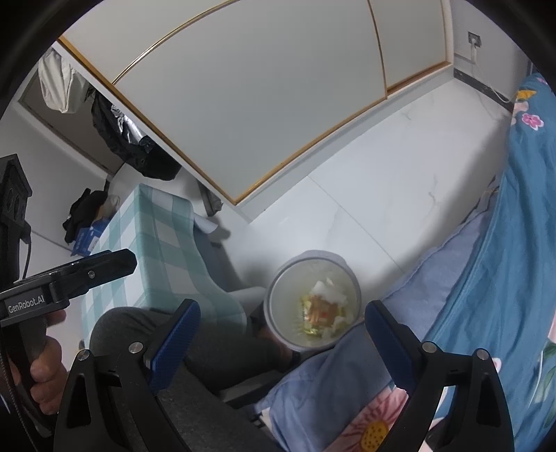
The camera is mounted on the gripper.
Range to pixel x=382, y=187 in cm? Round it. Say it as you would aloud. seventy-one centimetres
Locate the bin with one point. x=278, y=296
Would you say pixel x=362, y=68 or pixel x=386, y=406 is farther from the camera? pixel x=362, y=68
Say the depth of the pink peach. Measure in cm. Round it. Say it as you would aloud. can't see any pink peach
